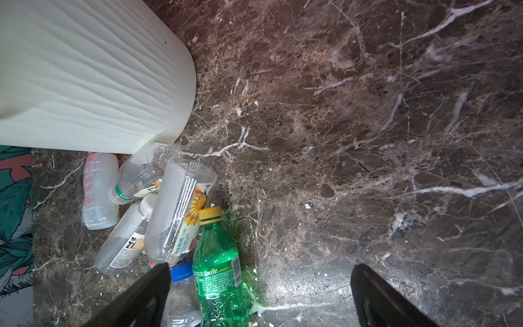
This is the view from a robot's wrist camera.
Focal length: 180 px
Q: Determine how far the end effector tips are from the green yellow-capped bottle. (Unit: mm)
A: 150 millimetres
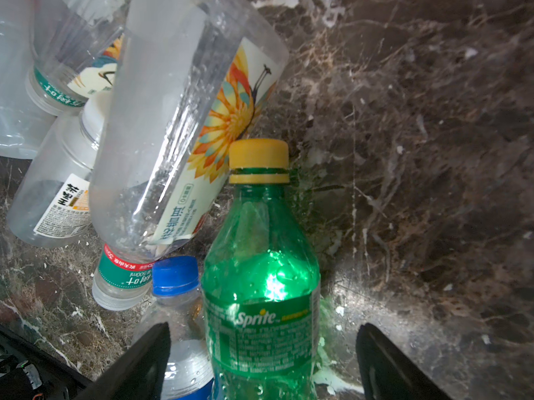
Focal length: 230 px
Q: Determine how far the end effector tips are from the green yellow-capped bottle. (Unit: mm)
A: 21 millimetres
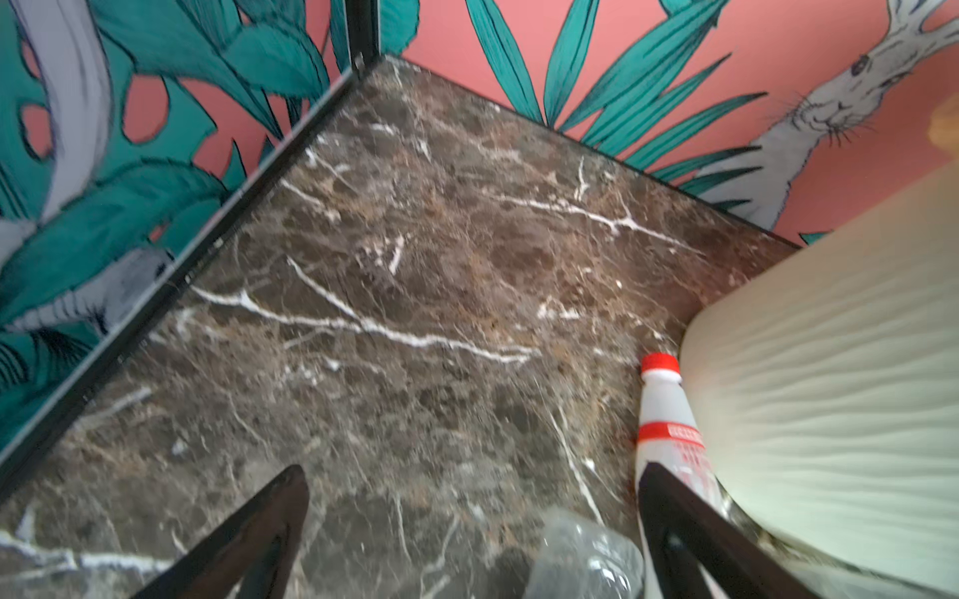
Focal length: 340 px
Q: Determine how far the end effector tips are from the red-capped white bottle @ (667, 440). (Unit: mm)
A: 226 millimetres
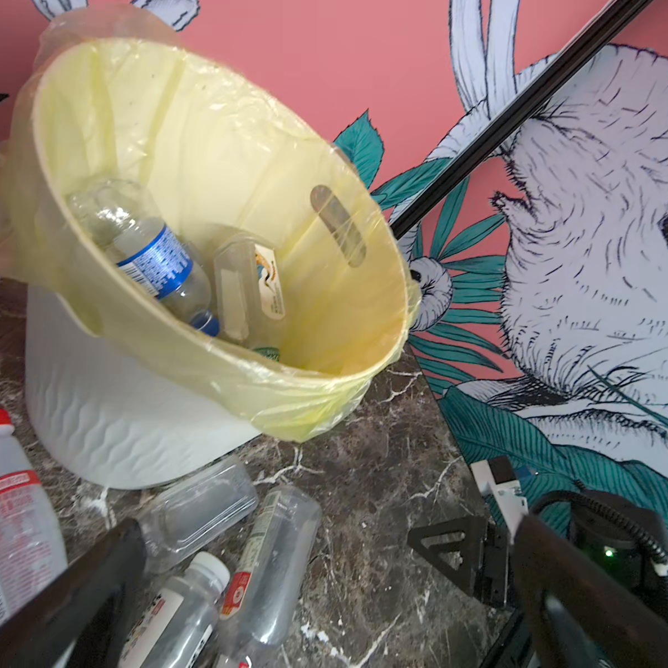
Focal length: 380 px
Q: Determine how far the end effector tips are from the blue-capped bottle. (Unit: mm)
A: 286 millimetres
